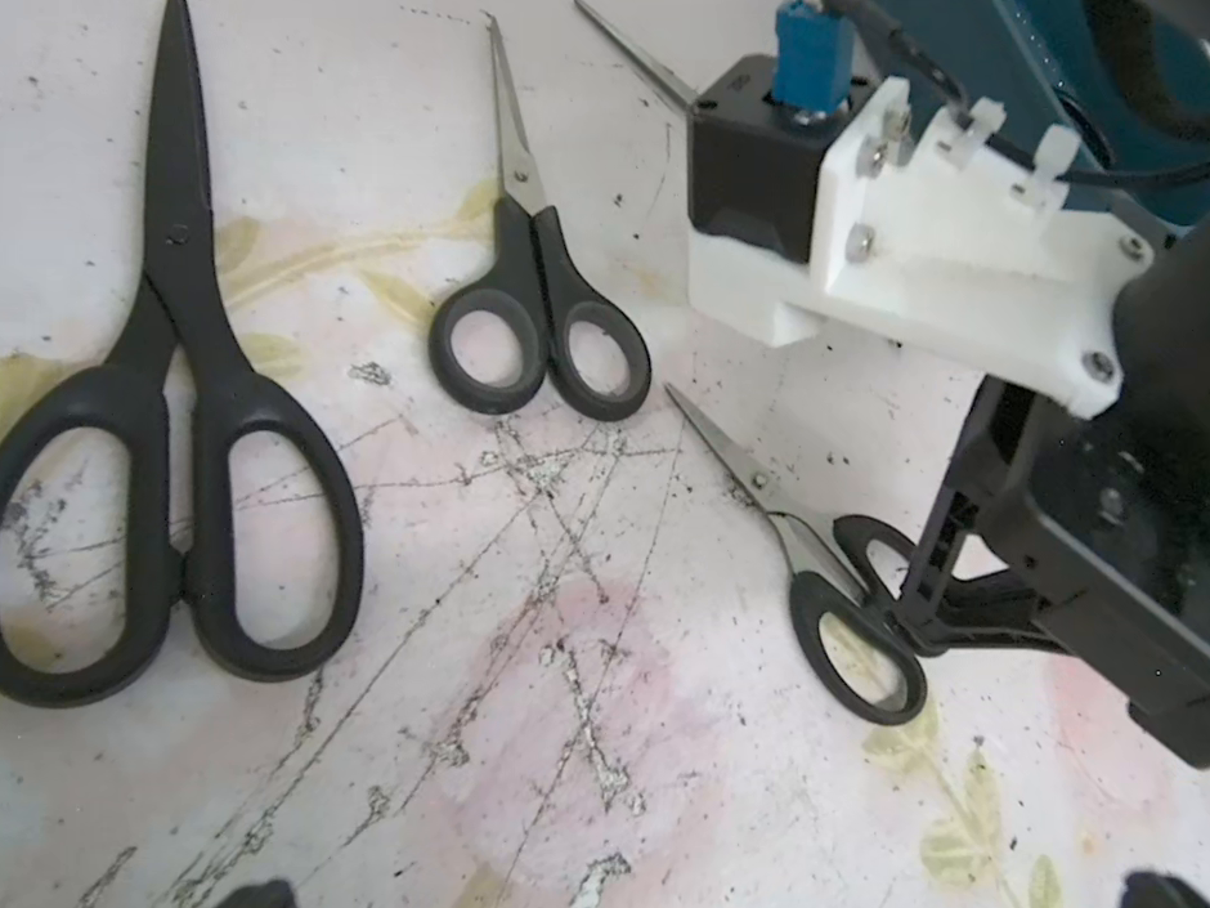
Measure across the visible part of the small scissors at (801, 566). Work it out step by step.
Actual size ≈ 10.8 cm
Edge pixels: (698, 408), (903, 722)
Size in pixels = √((903 − 698)² + (722 − 408)²) = 375 px
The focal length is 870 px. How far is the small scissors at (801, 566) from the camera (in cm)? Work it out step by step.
Distance = focal length × actual size ÷ size in pixels = 870 × 10.8 ÷ 375 = 25.1 cm
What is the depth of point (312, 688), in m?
0.188
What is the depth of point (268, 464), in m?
0.201
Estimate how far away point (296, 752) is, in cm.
18.1
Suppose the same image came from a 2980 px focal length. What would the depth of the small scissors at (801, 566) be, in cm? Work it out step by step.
Distance = focal length × actual size ÷ size in pixels = 2980 × 10.8 ÷ 375 = 85.8 cm
